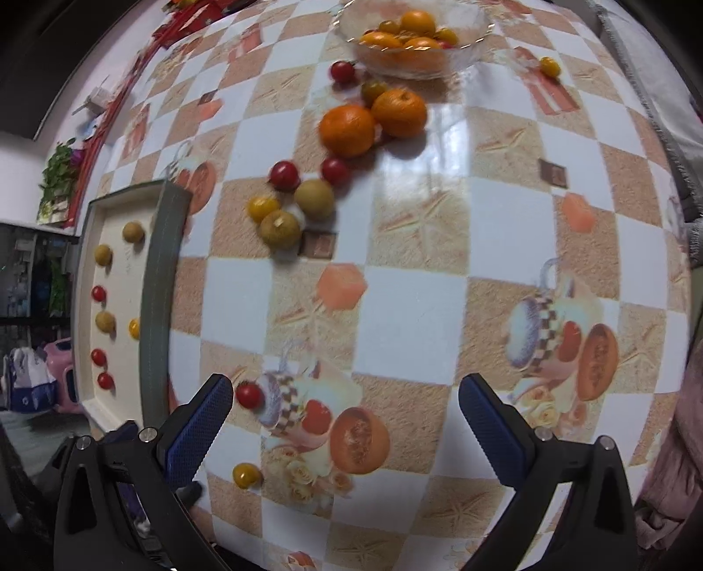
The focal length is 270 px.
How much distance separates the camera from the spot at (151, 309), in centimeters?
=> around 18.5 centimeters
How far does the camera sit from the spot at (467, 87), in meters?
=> around 0.148 meters
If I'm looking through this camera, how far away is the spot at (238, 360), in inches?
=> around 7.4 inches
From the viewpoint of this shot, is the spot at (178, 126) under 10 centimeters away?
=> nope
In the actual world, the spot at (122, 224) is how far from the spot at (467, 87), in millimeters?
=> around 382 millimeters
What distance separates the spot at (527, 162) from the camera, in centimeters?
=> around 13.8 centimeters
